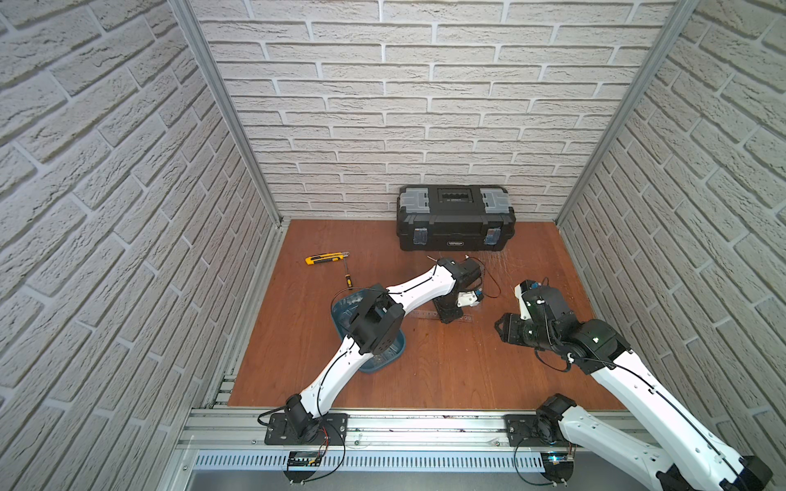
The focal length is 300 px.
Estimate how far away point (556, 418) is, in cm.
64.2
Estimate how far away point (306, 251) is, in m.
1.128
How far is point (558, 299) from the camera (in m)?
0.544
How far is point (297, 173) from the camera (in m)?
1.103
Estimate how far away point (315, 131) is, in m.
0.974
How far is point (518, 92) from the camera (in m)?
0.873
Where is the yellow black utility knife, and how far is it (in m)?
(328, 256), 1.107 m
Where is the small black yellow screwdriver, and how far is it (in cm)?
(349, 282), 102.2 cm
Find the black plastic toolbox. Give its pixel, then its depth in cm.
(451, 217), 99.5 cm
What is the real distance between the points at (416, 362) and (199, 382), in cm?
60.0
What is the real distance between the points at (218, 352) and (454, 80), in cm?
106.4
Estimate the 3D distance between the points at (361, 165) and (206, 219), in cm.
51.5
